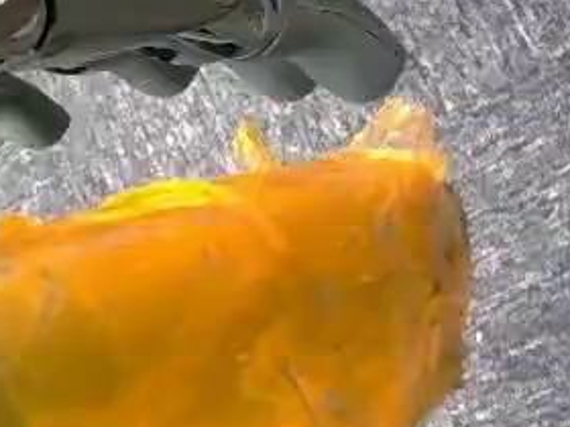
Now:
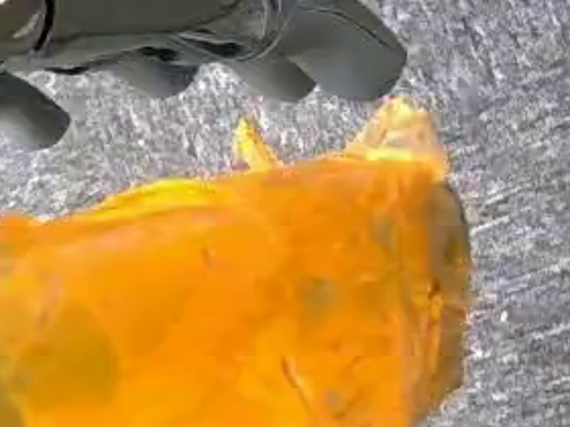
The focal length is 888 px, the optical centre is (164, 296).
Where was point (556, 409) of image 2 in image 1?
[539, 423]
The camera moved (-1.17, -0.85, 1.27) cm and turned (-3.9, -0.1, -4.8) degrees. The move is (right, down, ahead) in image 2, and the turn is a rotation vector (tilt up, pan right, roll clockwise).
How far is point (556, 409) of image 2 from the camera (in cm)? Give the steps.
Match in image 1: (539, 423)
Lens distortion: small
Corrected for the turn = (539, 423) rotated by (3.9, 0.1, 4.8) degrees = (528, 393)
Parallax in x = 528 - 556 = -28 px
Pixels from centre = 528 - 164 = 364 px
Depth = (focal length * move right - pixels from centre * move ahead) / parallax = (888 * (-1.17) - 364 * 1.27) / (-28) = (-1038.96 - 462.28) / (-28) = -1501.24 / (-28) = 53.6 cm
